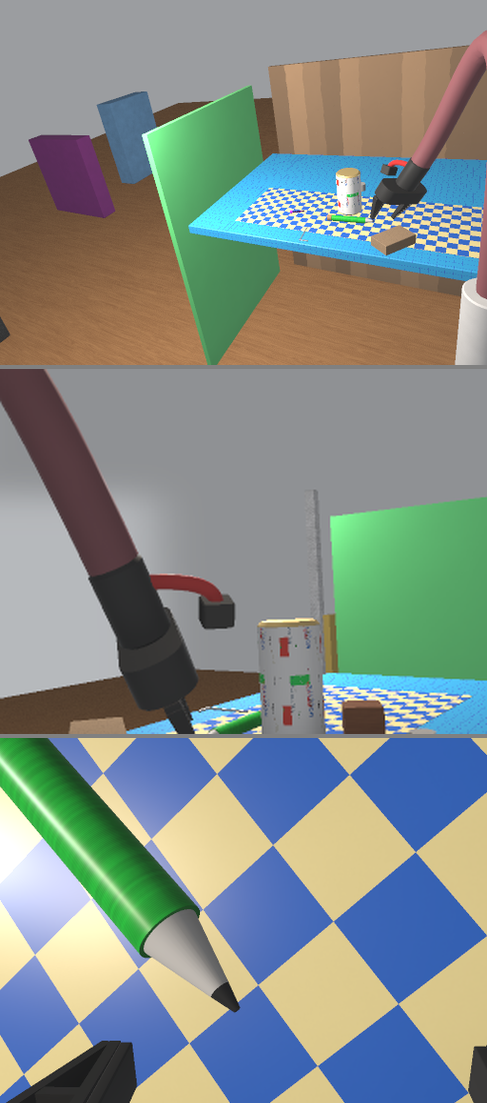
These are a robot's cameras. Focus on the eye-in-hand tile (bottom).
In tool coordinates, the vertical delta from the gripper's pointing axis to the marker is 0.034 m up.
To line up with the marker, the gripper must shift left.
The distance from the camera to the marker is 0.128 m.
